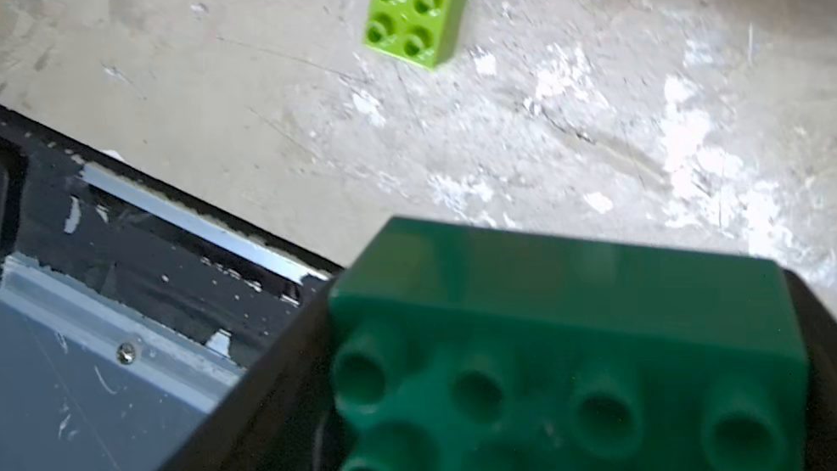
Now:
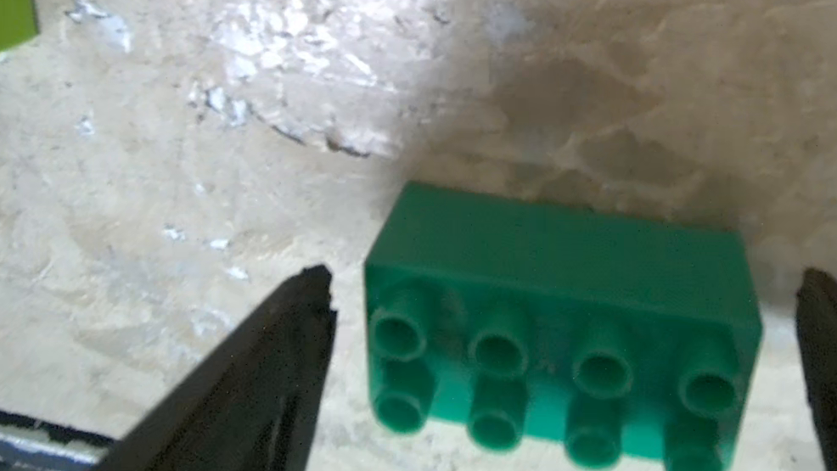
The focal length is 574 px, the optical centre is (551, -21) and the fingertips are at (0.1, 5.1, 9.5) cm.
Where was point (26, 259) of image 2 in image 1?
[396, 171]
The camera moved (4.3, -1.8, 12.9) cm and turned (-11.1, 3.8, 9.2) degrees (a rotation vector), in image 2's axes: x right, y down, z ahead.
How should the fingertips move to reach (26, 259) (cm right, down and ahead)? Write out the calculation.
Same point in image 1: (396, 171)
Lens distortion: small
Without the rotation = (396, 171) rotated by (11.1, -3.8, -9.2) degrees = (386, 80)
Parallax in x = 386 − 26 = 360 px
Pixels from centre = 386 − 551 = -165 px
Depth = (focal length × move right − pixels from centre × move ahead) ÷ parallax = (574 × 4.3 − (-165) × 12.9) ÷ 360 = (2468.2 − (-2128.5)) ÷ 360 = 4596.7 ÷ 360 = 12.8 cm
Right of the camera ≈ -11.8 cm
Down from the camera ≈ 5.8 cm
From the fingertips = (right, down, depth) − fingertips = (-11.8, 5.8, 12.8) − (0.1, 5.1, 9.5) = (-11.9, 0.7, 3.3) cm
Between the fingers? no
